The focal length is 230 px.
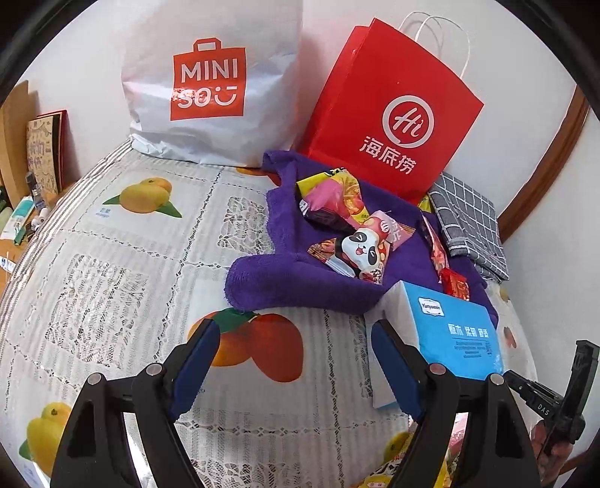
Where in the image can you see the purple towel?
[300, 285]

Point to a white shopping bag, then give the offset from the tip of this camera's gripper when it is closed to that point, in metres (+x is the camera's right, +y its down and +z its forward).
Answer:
(209, 86), offset (-0.096, -0.227, 0.059)

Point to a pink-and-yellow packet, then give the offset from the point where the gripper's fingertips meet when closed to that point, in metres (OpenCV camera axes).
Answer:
(333, 199), offset (0.037, -0.095, 0.091)

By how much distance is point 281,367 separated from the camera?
0.478 ft

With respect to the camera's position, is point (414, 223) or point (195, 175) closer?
point (195, 175)

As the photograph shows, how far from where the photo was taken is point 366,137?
0.924 feet

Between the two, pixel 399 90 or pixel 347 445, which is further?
pixel 399 90

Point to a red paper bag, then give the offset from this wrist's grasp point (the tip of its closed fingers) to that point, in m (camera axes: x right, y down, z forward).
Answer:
(390, 113), offset (0.127, -0.235, 0.118)

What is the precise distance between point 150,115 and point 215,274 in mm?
218

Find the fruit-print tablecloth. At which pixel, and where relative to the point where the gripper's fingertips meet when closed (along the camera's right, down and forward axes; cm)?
(112, 263), offset (-14.5, -3.3, 0.9)

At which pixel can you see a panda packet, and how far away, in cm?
(360, 252), 19.6 cm

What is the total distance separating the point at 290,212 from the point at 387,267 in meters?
0.137

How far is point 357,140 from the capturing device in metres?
0.286

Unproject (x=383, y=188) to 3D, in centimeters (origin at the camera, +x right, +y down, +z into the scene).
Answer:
(14.0, -11.7, 34.2)

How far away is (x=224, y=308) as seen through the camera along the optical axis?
0.158m

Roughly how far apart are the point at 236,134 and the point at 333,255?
0.599 feet

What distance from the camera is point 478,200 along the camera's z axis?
448 millimetres

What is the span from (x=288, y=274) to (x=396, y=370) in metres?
0.098

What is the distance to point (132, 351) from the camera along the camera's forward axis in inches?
4.37

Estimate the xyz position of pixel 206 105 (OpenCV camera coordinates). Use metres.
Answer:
(-0.101, -0.174, 0.203)

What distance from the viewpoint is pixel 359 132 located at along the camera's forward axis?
27.6 centimetres

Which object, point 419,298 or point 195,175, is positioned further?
point 195,175

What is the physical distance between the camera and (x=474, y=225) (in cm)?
41.7
